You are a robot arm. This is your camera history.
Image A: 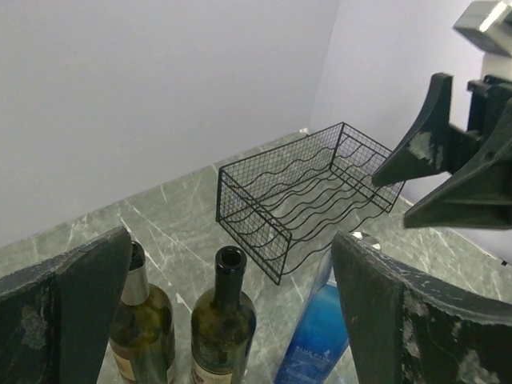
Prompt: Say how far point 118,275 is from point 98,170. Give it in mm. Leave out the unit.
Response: 618

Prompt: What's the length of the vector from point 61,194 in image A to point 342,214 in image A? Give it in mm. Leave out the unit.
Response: 604

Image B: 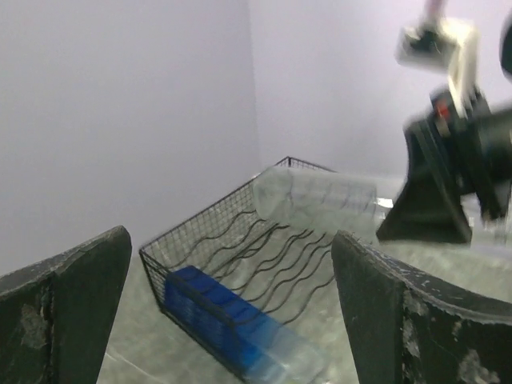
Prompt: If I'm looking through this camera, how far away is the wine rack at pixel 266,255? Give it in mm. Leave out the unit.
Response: 696

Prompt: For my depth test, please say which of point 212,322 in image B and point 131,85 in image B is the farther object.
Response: point 131,85 in image B

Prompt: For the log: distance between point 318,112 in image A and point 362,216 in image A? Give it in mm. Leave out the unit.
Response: 390

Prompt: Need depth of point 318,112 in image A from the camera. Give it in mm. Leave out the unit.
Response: 1061

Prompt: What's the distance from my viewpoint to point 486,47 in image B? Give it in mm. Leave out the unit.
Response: 549

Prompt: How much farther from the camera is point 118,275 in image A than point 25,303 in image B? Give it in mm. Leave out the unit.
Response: 58

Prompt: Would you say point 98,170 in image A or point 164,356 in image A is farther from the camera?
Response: point 98,170 in image A

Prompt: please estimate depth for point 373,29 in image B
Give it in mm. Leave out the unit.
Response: 642

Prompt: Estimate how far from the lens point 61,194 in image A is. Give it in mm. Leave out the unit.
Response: 656

